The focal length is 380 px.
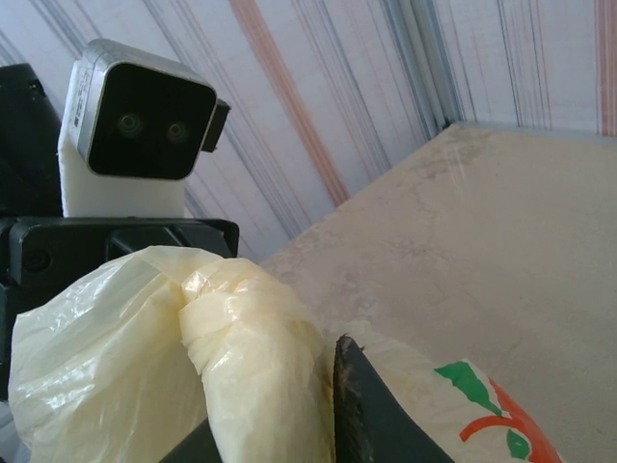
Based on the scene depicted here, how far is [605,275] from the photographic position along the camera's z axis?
13.00 inches

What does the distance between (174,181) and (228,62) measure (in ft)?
1.548

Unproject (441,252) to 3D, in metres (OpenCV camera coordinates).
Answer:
(0.158, 0.027, 0.445)

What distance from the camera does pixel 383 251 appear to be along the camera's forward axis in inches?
19.49

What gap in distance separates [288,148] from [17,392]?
0.589 metres

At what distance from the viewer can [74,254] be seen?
12.7 centimetres

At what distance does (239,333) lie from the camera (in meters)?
0.076

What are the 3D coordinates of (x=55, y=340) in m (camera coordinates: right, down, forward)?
(-0.058, 0.026, 0.088)

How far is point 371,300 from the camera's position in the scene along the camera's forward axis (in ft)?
1.431

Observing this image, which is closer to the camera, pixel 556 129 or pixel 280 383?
pixel 280 383

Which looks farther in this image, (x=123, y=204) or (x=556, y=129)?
(x=556, y=129)

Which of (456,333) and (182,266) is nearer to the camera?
(182,266)

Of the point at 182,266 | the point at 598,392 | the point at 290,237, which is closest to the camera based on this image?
the point at 182,266

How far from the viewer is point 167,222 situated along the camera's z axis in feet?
0.511

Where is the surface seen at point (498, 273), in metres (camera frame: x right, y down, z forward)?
(0.196, 0.045, 0.384)

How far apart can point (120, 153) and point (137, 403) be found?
0.088 metres

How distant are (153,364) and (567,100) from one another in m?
0.619

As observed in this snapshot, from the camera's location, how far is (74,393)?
0.265ft

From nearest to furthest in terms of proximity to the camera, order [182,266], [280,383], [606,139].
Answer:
[280,383] → [182,266] → [606,139]

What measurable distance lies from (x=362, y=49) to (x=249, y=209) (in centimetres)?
33.3

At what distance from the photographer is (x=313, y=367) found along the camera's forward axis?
0.254 ft

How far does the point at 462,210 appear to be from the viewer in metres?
0.485

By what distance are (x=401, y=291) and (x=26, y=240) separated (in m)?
0.371
